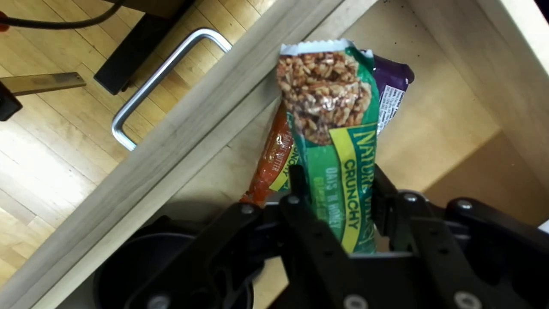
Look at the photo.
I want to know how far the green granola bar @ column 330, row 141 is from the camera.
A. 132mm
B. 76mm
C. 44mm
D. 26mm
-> A. 132mm
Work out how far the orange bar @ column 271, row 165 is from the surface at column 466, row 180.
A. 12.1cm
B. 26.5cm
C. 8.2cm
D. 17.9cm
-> D. 17.9cm
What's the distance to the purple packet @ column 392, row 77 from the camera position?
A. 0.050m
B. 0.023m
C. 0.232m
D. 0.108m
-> C. 0.232m
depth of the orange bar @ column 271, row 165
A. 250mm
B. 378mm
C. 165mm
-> A. 250mm
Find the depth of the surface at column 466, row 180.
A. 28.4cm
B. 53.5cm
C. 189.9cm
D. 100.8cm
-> A. 28.4cm
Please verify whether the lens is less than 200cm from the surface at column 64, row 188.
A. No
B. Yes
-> B. Yes
